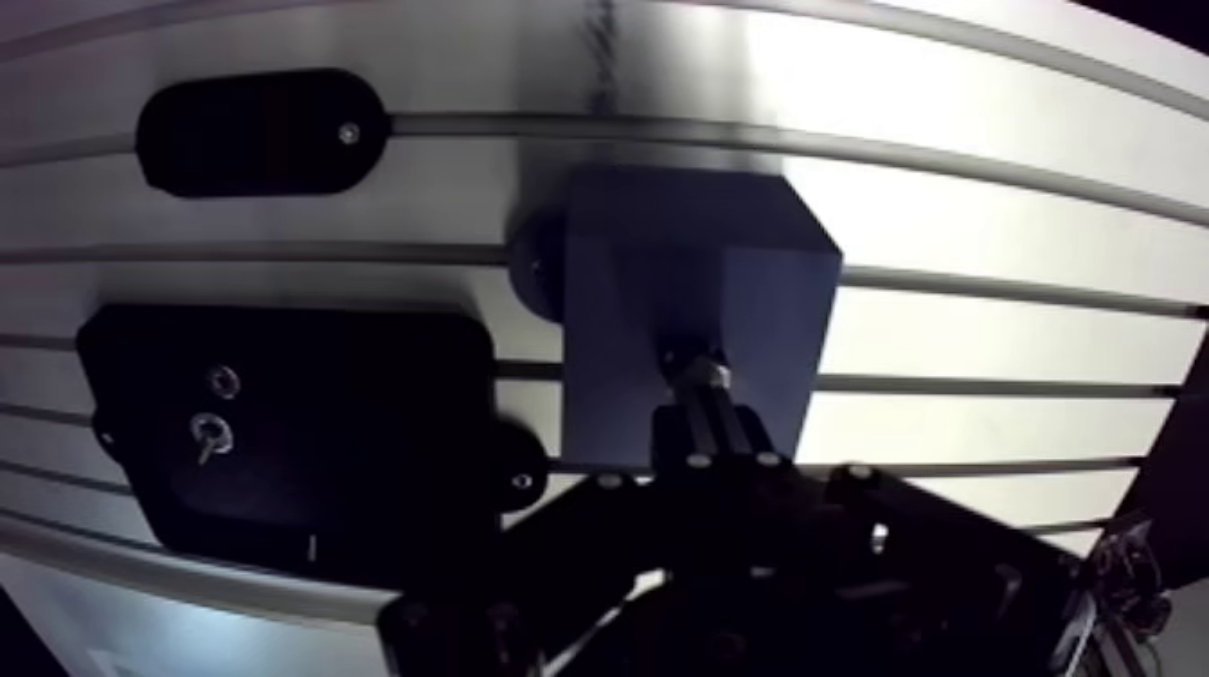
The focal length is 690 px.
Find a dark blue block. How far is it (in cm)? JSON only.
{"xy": [702, 254], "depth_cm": 17.6}
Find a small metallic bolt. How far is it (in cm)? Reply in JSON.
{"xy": [349, 132], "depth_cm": 21.9}
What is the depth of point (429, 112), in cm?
22.9
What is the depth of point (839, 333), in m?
0.265
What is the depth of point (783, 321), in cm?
18.3
